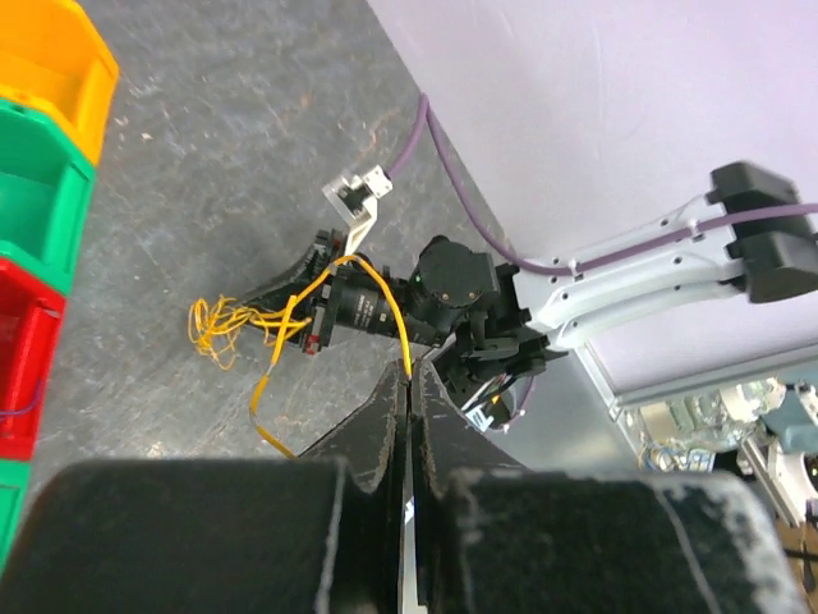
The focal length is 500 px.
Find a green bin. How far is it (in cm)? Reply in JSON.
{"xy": [46, 178], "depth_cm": 41.1}
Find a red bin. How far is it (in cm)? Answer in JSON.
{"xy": [32, 310], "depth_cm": 34.6}
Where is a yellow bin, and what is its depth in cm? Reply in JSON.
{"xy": [58, 67], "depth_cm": 45.0}
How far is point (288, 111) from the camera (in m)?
0.634
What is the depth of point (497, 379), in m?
0.683
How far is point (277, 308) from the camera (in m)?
0.449
